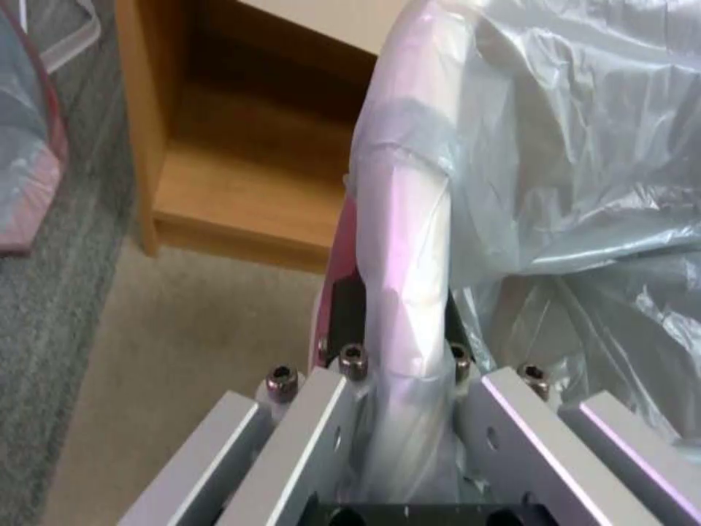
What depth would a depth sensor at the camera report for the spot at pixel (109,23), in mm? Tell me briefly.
606mm.

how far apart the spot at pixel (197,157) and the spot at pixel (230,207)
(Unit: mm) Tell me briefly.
Somewhere around 71mm.

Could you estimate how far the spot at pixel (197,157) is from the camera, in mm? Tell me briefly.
Depth: 462mm.

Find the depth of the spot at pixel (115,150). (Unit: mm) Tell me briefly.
505mm.

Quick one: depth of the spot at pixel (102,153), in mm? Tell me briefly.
Close to 496mm.

